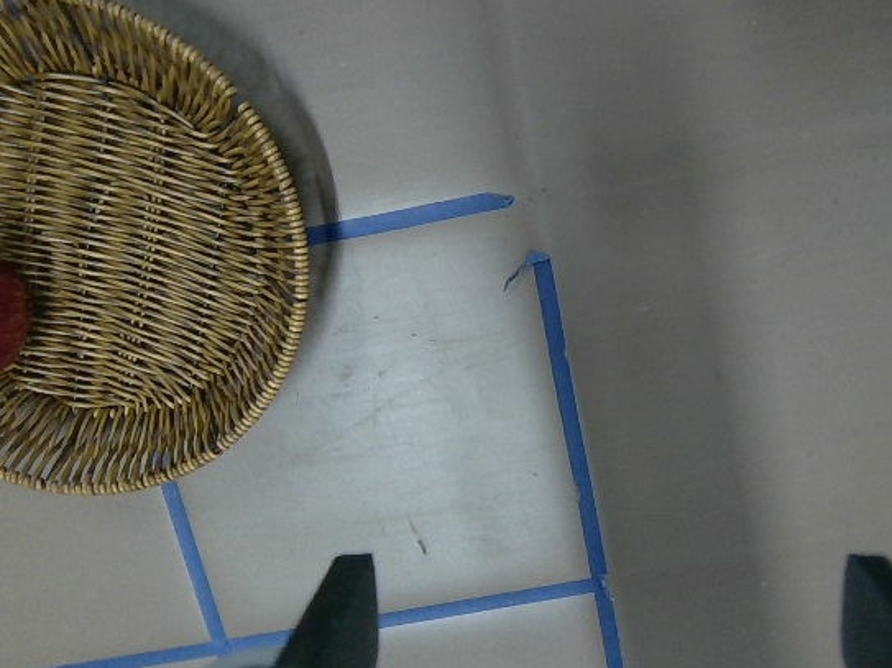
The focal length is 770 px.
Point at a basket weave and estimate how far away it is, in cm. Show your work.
Position in the image: (151, 219)
Opposite edges: (154, 25), (154, 483)
Apparent span = 483 - 25 = 458 px
True span ~ 22.7 cm
Depth = focal length * true span / apparent span = 770 * 22.7 / 458 = 38.2 cm
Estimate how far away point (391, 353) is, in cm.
42.4
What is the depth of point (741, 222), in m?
0.41
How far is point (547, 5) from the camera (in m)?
0.37
